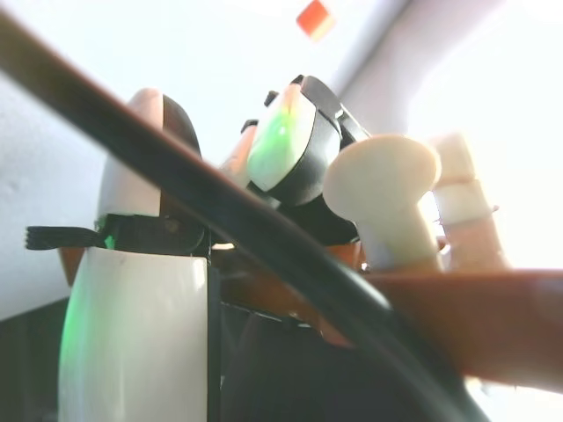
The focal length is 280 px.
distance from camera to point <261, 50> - 29 cm
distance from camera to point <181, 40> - 24 cm
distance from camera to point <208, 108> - 32 cm
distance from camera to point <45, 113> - 23 cm
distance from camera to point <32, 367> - 60 cm
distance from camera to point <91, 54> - 21 cm
